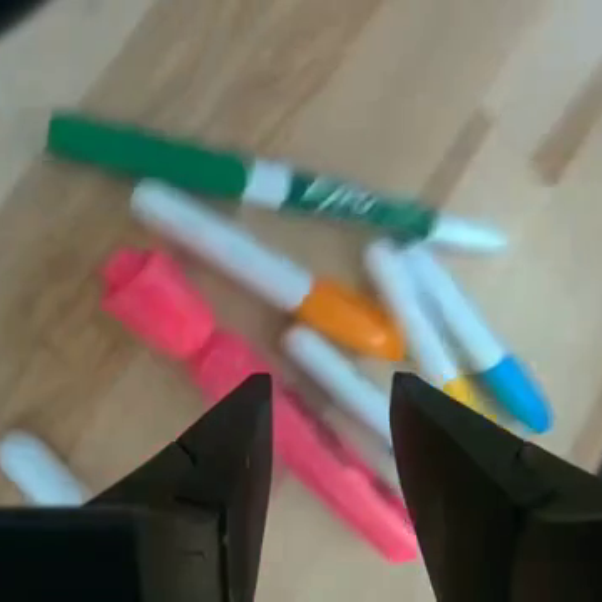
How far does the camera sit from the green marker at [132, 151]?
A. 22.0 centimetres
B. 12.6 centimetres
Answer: B
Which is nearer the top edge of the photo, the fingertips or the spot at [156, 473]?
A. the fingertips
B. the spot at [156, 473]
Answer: A
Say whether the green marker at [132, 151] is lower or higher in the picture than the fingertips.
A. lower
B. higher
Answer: B
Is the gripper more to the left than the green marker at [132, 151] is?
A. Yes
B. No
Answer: B
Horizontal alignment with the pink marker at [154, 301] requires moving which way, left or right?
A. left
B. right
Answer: A
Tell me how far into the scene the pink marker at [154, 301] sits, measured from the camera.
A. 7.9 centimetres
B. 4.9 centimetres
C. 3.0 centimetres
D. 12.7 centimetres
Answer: D
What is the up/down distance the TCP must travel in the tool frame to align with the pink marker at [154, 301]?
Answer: Up 1.3 centimetres.
